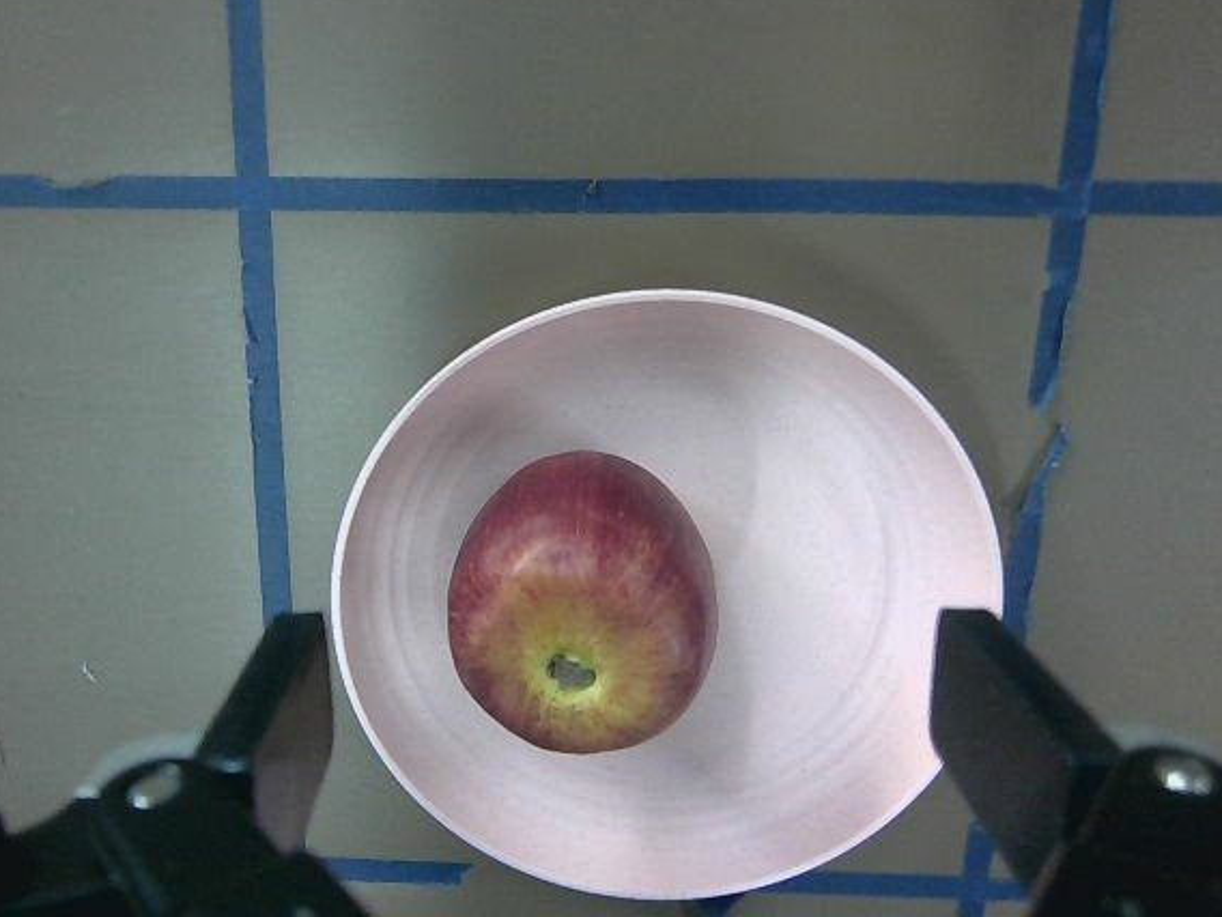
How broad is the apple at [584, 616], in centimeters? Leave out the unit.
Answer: 6.9
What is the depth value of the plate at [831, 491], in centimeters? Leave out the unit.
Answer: 30.7
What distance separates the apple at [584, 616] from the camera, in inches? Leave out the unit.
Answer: 9.7
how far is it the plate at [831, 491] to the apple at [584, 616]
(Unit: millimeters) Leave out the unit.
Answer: 101
